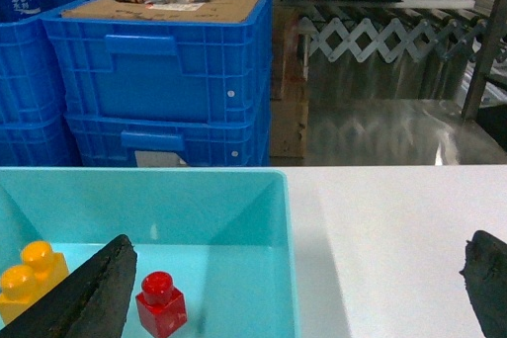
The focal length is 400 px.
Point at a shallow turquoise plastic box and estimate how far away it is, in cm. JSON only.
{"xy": [212, 228], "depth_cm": 44.1}
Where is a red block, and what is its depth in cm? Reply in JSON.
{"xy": [160, 299], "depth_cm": 33.6}
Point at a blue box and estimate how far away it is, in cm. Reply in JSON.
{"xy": [184, 72], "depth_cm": 59.9}
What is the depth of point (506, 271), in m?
0.09
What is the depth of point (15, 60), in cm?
57.8
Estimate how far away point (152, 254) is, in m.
0.44
